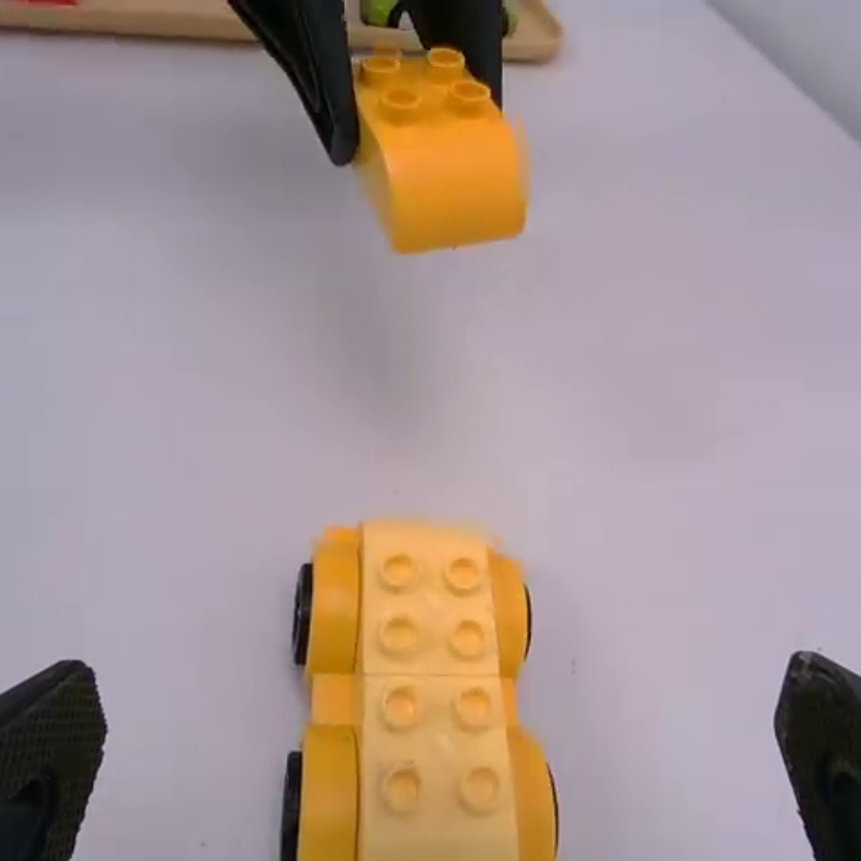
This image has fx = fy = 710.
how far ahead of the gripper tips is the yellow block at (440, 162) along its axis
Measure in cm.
approximately 9.1 cm
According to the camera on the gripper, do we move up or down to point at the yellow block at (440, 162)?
up
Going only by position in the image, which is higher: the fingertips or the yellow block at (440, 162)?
the yellow block at (440, 162)
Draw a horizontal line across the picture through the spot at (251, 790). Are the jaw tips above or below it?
above
